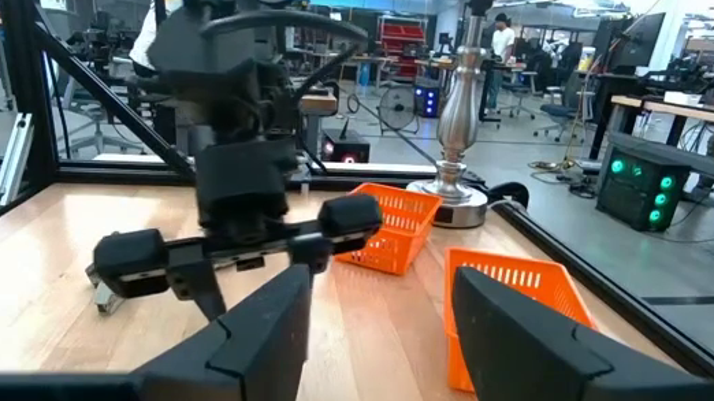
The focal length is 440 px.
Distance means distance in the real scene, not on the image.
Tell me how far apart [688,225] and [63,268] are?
12.328 ft

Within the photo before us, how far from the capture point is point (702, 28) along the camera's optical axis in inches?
135.27

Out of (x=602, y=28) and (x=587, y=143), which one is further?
(x=587, y=143)

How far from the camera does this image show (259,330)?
0.234 ft

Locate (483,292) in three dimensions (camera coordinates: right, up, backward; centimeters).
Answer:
(2.5, -1.8, -8.9)

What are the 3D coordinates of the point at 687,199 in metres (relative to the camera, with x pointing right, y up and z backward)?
(2.543, 0.008, -3.483)

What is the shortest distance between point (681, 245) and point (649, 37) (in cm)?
160.2

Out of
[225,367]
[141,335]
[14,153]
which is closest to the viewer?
[225,367]

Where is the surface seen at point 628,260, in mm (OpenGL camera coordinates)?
(1517, -338, -2515)

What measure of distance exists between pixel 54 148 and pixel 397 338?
624 mm

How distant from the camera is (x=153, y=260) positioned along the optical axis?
0.270 metres

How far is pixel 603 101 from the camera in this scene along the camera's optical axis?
358.1cm

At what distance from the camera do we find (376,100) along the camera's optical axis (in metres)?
4.159

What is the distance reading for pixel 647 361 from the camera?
0.204ft

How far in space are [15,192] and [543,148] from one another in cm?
428.3

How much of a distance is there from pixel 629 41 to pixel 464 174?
349.5 cm

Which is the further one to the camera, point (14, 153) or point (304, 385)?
point (14, 153)

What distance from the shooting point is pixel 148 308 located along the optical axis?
1.304ft

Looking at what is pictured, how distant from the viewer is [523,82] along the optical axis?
4.617 m

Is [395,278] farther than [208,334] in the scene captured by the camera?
Yes

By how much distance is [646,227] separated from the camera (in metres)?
2.964

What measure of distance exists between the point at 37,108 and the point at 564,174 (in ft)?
12.210

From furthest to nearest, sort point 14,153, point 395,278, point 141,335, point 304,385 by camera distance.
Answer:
point 14,153 → point 395,278 → point 141,335 → point 304,385
